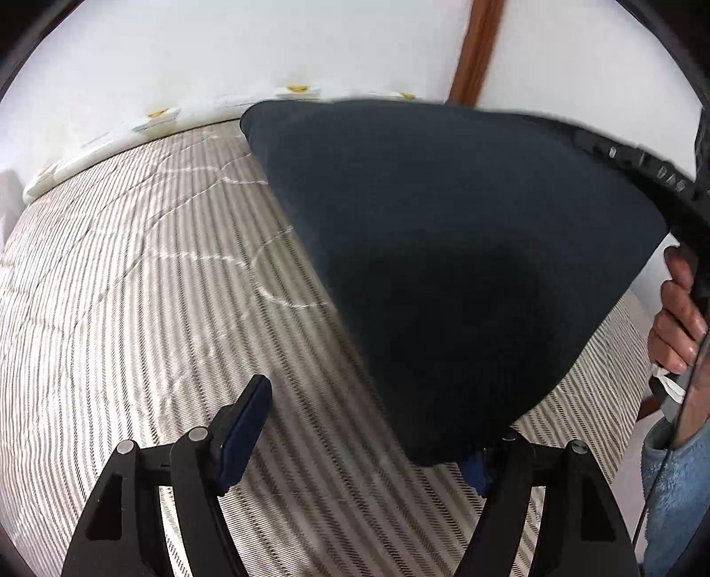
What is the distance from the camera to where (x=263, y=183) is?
212 mm

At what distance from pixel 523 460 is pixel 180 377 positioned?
0.469ft

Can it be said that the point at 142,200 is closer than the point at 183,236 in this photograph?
No

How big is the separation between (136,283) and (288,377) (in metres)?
0.12

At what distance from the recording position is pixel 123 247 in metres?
0.16

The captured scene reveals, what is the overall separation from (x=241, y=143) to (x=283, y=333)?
0.882 feet

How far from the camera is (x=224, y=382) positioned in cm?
11.3

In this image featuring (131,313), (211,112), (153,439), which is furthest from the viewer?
(211,112)

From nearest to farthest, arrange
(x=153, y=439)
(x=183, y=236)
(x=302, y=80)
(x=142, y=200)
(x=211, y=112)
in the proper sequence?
(x=153, y=439), (x=183, y=236), (x=142, y=200), (x=211, y=112), (x=302, y=80)

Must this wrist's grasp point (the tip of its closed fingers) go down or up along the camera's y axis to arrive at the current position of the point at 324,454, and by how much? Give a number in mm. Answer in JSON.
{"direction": "down", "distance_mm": 27}

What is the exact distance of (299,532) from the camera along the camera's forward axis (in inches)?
3.17

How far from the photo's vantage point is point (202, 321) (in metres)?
0.13

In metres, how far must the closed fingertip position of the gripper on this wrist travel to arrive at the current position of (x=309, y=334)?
0.03

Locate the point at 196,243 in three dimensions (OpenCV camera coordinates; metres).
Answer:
(-0.106, -0.043, 0.162)

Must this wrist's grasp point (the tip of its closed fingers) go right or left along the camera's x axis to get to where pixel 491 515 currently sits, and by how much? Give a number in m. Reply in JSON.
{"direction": "right", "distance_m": 0.032}

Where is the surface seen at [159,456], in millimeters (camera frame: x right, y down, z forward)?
(-60, 47, 60)

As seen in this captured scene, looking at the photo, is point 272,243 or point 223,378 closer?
point 223,378

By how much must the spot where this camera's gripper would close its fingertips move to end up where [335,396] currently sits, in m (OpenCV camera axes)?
(-0.007, 0.005, -0.014)

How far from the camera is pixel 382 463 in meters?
0.10

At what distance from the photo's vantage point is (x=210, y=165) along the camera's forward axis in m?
0.23

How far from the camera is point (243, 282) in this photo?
0.15m

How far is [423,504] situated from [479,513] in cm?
3.0

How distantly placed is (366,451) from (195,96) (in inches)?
20.72

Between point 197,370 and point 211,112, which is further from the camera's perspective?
point 211,112

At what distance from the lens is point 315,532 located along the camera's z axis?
0.08 meters

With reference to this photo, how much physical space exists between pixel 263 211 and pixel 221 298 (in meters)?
0.08

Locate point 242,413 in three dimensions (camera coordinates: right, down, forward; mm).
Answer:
(-37, 36, 82)
